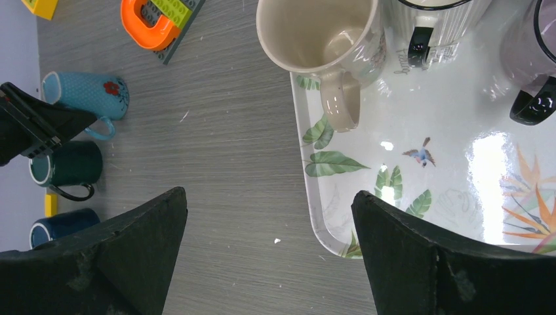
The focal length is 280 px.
Q: If this photo were converted to a disparity image with closer points shown lighter, which would be darker, the seahorse mug seen at (x=321, y=35) or the blue mug seen at (x=93, y=93)?
(a) the seahorse mug (b) the blue mug
A: b
Q: If a laser pointer held at the blue mug seen at (x=93, y=93) put its dot on the seahorse mug seen at (x=321, y=35), in which direction across the image was it shining, right or left?
(a) left (b) right
A: b
Q: Pushing a blind up over this picture from the bottom, which disappears first: the seahorse mug seen at (x=321, y=35) or the blue mug seen at (x=93, y=93)?
(a) the blue mug (b) the seahorse mug
A: a
Q: Would the centre of the photo get closer to the tray seen at (x=436, y=152) if the tray seen at (x=436, y=152) were nudged slightly leftward?
(a) yes (b) no
A: a
Q: Counting the blue mug seen at (x=93, y=93) and the seahorse mug seen at (x=321, y=35), how many lie further left in the image than the seahorse mug seen at (x=321, y=35): none or one?
(a) none (b) one
A: b
Q: If the tray seen at (x=436, y=152) is the target, which direction of camera turn would worsen the aim, right or left?
(a) right (b) left
A: b
